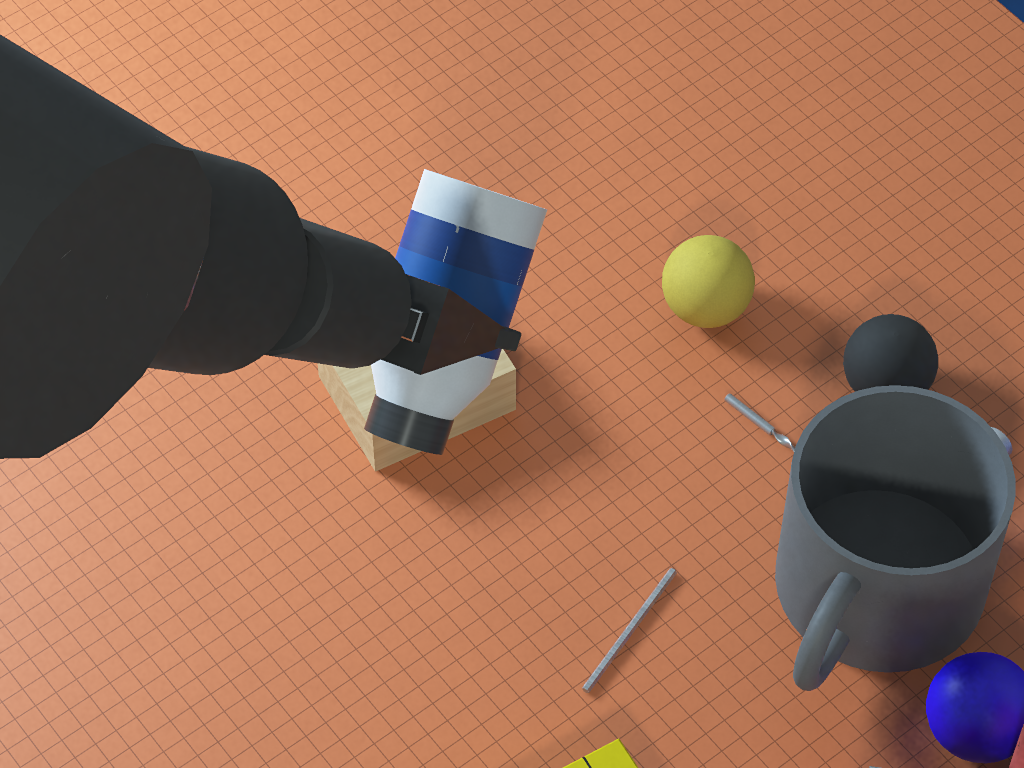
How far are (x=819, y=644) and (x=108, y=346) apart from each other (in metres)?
0.40

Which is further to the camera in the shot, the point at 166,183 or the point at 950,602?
the point at 950,602

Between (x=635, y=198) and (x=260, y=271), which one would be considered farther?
(x=635, y=198)

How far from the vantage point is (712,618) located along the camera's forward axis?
1090 mm

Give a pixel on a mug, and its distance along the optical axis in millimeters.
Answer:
[892,511], 1114 millimeters

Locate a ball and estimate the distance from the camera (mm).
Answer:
[708,281], 1140 mm

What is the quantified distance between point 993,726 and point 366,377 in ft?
0.96

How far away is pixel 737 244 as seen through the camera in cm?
119.6

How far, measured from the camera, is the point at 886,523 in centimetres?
111.1

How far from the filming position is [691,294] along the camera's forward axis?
1.14 metres

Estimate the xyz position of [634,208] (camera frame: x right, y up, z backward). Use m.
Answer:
(0.055, 0.078, -1.208)

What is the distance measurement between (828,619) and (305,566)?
222 mm

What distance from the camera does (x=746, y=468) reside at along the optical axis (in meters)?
1.13

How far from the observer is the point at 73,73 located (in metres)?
1.25

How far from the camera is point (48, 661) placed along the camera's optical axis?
1.08 m

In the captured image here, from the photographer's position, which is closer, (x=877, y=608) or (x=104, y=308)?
(x=104, y=308)

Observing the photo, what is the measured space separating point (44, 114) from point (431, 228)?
30.2cm

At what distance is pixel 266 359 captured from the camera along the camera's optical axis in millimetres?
1162

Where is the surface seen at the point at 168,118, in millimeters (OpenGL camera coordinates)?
(-157, 121, -1237)
